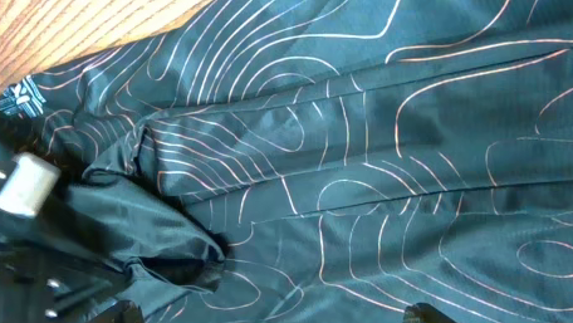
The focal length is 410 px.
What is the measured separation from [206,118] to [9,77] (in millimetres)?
202

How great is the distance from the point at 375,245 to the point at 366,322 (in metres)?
0.060

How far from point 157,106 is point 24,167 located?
10.7 cm

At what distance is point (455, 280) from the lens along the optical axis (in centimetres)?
23.1

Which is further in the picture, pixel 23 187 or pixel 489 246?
pixel 23 187

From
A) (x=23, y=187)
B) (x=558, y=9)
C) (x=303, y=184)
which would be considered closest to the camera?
(x=558, y=9)

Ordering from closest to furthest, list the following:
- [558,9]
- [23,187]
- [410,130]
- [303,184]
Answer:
[558,9], [410,130], [303,184], [23,187]

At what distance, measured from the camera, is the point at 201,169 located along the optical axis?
27.2 cm

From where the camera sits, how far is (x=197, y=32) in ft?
0.764

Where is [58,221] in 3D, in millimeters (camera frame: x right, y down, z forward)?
(-176, 47, 306)

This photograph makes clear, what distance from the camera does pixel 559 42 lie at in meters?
0.165

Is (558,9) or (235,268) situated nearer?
(558,9)

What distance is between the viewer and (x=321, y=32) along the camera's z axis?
207 mm

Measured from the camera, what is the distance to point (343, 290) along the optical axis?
26.6 centimetres

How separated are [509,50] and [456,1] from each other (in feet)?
0.100

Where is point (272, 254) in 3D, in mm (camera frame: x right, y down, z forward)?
(-10, 64, 279)

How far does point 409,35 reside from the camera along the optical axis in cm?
19.2

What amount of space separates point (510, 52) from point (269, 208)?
156mm

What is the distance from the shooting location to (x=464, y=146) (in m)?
0.198

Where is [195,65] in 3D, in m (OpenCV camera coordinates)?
(-0.054, -0.057, 0.242)

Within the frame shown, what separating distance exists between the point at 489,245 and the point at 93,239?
28.3 cm

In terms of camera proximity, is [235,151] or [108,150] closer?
[235,151]

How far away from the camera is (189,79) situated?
248 mm
